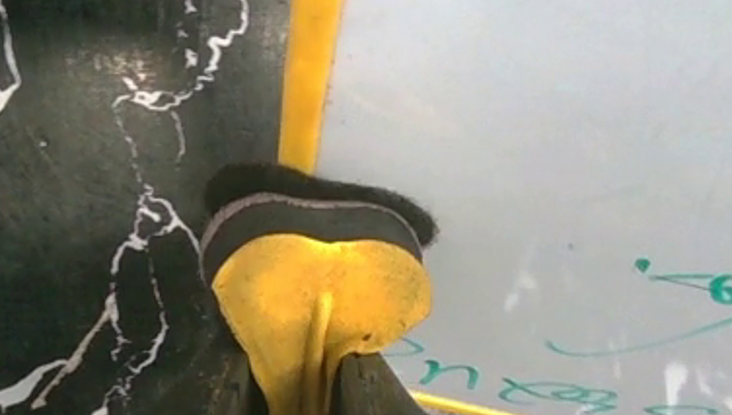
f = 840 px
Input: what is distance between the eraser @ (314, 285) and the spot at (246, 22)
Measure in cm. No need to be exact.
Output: Measured point to point, the eraser @ (314, 285) and the spot at (246, 22) are 12 centimetres apart.
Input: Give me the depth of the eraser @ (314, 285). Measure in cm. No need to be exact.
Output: The photo places the eraser @ (314, 285) at a depth of 13 centimetres.
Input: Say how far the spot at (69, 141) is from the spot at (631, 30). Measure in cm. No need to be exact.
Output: Going straight from the spot at (69, 141) to the spot at (631, 30) covers 16 centimetres.
